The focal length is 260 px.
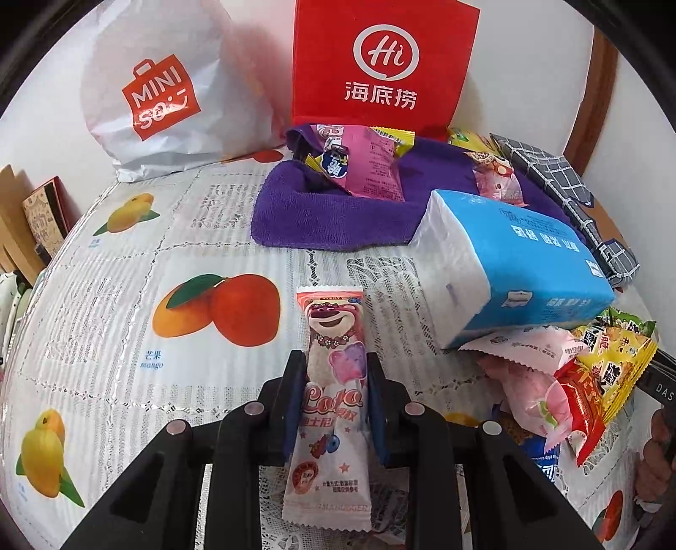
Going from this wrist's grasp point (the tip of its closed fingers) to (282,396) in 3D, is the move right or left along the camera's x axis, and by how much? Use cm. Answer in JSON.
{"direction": "left", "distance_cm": 1.7}

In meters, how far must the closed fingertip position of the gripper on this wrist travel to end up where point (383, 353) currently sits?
0.03

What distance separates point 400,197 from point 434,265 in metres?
0.09

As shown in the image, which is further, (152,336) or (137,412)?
(152,336)

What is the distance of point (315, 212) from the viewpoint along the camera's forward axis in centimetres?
16.3

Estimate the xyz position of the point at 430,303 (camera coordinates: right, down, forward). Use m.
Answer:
(0.060, 0.006, 0.153)

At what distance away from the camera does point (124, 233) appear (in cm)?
18.2

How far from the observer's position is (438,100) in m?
0.26

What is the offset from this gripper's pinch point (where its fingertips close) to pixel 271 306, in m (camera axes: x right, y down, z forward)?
(-0.036, -0.027, 0.018)

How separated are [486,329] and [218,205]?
0.755 ft

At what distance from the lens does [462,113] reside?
36.2 cm

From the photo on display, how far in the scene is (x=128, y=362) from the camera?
0.11 meters

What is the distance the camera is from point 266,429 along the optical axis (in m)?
0.07

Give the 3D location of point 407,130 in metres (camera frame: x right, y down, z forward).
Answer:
(0.104, -0.227, 0.298)

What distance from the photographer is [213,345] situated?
128 mm

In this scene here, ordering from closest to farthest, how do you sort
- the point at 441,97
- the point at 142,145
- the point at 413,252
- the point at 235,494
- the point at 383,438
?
the point at 235,494 → the point at 383,438 → the point at 413,252 → the point at 142,145 → the point at 441,97

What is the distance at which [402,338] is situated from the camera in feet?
0.47

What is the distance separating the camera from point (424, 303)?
0.16 m

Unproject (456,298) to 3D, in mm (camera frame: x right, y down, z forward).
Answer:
(64, 2, 125)

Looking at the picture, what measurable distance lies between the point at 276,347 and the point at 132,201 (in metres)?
0.26

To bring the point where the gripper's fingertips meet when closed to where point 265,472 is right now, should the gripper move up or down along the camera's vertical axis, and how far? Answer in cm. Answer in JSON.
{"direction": "down", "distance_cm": 4.4}

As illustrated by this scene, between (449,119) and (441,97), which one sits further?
(449,119)

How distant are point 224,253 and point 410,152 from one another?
0.28m

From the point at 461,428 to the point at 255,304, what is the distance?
0.12m

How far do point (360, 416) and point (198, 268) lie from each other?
5.58 inches

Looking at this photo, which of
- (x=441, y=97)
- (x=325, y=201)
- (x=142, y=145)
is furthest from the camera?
(x=441, y=97)

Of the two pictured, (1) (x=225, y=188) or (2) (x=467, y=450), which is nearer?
(2) (x=467, y=450)
